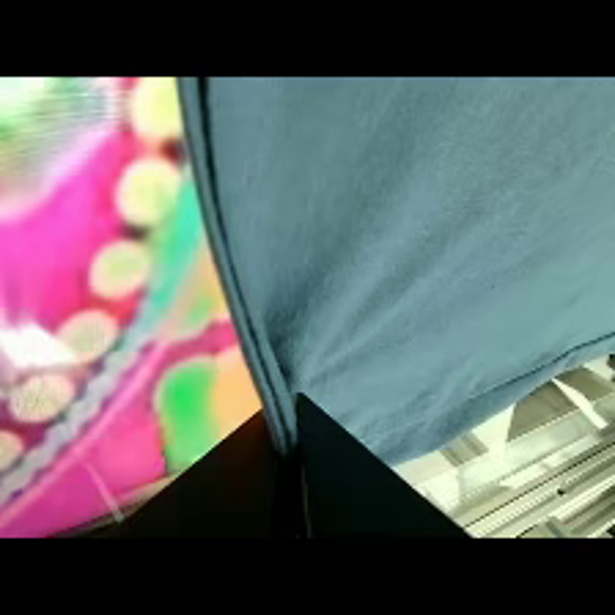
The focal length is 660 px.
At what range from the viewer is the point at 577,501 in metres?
0.456

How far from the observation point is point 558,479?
1.454ft

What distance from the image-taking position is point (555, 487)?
444 mm

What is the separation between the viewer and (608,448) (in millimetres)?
468

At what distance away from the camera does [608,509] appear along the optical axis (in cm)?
63.2

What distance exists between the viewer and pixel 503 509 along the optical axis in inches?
16.32

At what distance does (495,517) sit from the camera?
0.410 meters

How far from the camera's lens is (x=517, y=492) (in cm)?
42.0
